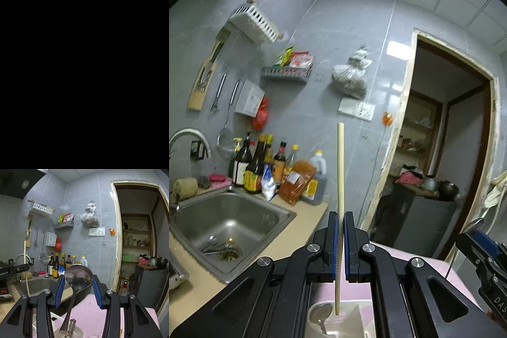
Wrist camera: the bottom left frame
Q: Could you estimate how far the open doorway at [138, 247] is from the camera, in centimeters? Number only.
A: 166.7
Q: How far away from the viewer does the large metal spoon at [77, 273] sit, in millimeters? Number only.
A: 114
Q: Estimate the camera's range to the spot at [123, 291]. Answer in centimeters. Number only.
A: 139.3
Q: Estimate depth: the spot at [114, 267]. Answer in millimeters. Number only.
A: 714
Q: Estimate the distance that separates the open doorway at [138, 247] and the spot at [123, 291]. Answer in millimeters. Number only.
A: 1111
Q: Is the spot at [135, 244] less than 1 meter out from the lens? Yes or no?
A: no
